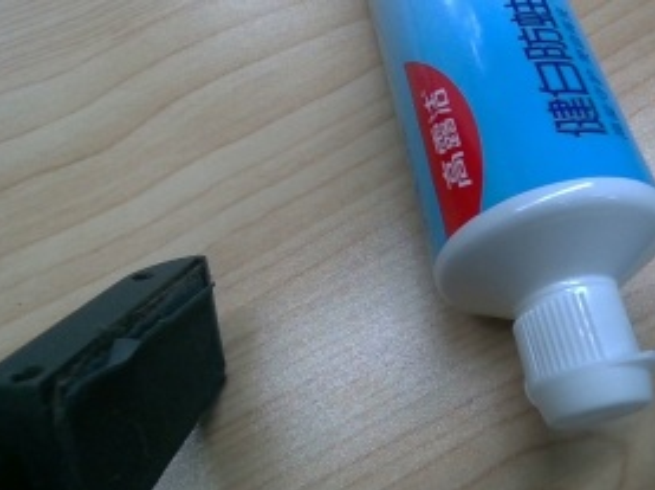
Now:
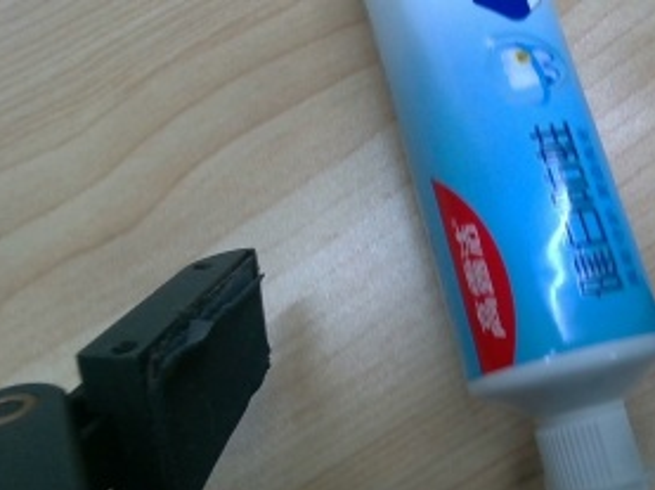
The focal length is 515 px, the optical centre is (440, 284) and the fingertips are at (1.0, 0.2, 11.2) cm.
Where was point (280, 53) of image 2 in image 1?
[276, 8]
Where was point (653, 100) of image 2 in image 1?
[648, 52]
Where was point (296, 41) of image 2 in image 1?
out of view
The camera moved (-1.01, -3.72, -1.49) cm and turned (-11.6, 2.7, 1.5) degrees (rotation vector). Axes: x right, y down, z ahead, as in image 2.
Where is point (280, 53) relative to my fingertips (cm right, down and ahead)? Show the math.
Match in image 1: (276, 8)
Lens distortion: small
Without the rotation = (276, 8) rotated by (11.6, -2.7, -1.5) degrees = (212, -146)
Parallax in y = -146 - 53 = -199 px
Pixels from centre = -146 - 284 = -430 px
Depth = (focal length * move down - pixels from centre * move ahead) / parallax = (515 * (-3.72) - (-430) * (-1.49)) / (-199) = (-1915.8 - 640.7) / (-199) = -2556.5 / (-199) = 12.8 cm
Right of the camera = (x - centre x) * depth / focal length = (280 - 440) * 12.8 / 515 = -4.0 cm
Down from the camera = (y - centre y) * depth / focal length = (53 - 284) * 12.8 / 515 = -5.7 cm
From the fingertips = (right, down, depth) - fingertips = (-4.0, -5.7, 12.8) - (1.0, 0.2, 11.2) = (-5.0, -5.9, 1.6) cm
Would the fingertips close on that exact spot? no
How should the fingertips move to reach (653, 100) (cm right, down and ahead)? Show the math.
Match in image 1: (648, 52)
Lens distortion: small
Without the rotation = (648, 52) rotated by (11.6, -2.7, -1.5) degrees = (636, -88)
Parallax in y = -88 - 100 = -188 px
Pixels from centre = -88 - 284 = -372 px
Depth = (focal length * move down - pixels from centre * move ahead) / parallax = (515 * (-3.72) - (-372) * (-1.49)) / (-188) = (-1915.8 - 554.28) / (-188) = -2470.08 / (-188) = 13.1 cm
Right of the camera = (x - centre x) * depth / focal length = (653 - 440) * 13.1 / 515 = 5.4 cm
Down from the camera = (y - centre y) * depth / focal length = (100 - 284) * 13.1 / 515 = -4.7 cm
From the fingertips = (right, down, depth) - fingertips = (5.4, -4.7, 13.1) - (1.0, 0.2, 11.2) = (4.4, -4.9, 1.9) cm
Would the fingertips close on that exact spot? no
